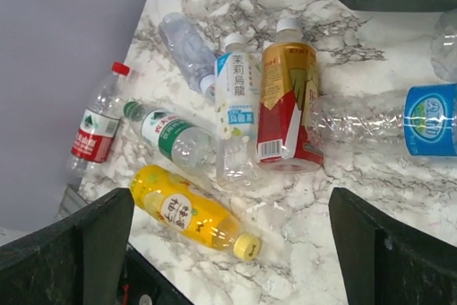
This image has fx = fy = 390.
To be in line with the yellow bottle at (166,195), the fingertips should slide 0.098 meters left.
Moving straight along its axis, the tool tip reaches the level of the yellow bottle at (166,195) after 0.203 meters.
